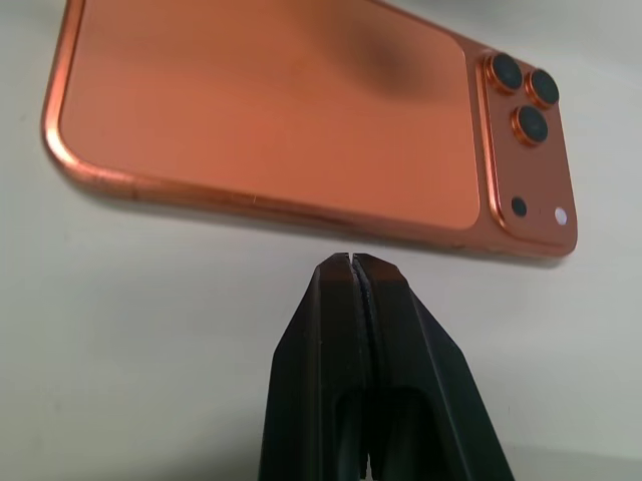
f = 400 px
> Say how much deeper the spot at 549,217 sits than the spot at 284,64. Measure in cm.
Relative to the spot at 284,64, the spot at 549,217 is further back by 2.9 cm.
> What is the depth value of the spot at 501,259, in cm?
The spot at 501,259 sits 13.2 cm from the camera.
> distance from camera to the spot at 389,350, in cm?
The z-distance from the camera to the spot at 389,350 is 6.2 cm.
